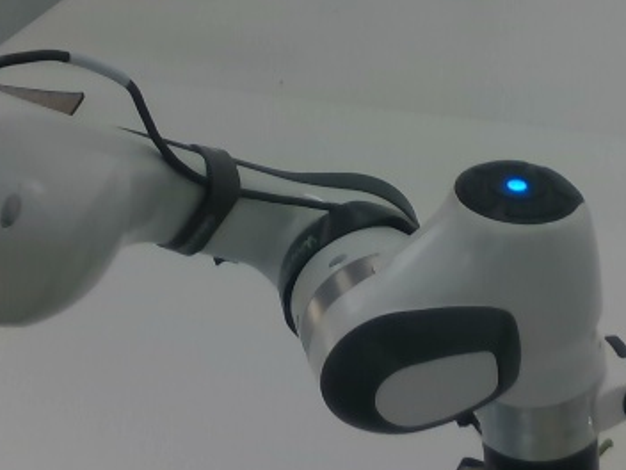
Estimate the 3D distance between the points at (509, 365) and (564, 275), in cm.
6.0
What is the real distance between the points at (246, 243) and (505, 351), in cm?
17.1
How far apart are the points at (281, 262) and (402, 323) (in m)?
0.115
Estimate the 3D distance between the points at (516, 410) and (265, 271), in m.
0.174
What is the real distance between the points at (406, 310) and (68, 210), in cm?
19.2
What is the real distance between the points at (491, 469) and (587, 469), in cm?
6.1
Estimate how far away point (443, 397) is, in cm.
58.6
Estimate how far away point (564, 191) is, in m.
0.593
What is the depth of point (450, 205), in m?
0.594
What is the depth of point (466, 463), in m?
0.771
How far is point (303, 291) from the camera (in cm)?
62.8
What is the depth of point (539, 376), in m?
0.621
